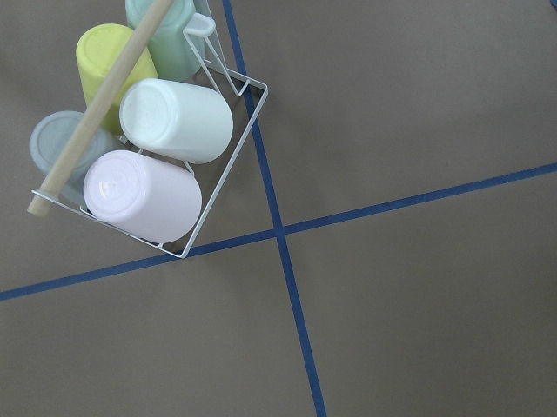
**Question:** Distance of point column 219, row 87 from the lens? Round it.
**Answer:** ~0.50 m.

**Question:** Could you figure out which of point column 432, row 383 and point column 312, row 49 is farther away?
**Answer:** Point column 312, row 49.

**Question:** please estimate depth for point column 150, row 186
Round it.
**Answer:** ~0.31 m.

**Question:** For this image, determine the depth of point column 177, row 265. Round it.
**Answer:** ~0.45 m.

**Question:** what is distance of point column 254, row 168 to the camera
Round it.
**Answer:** ~0.47 m.

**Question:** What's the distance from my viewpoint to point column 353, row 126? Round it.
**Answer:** ~0.48 m.

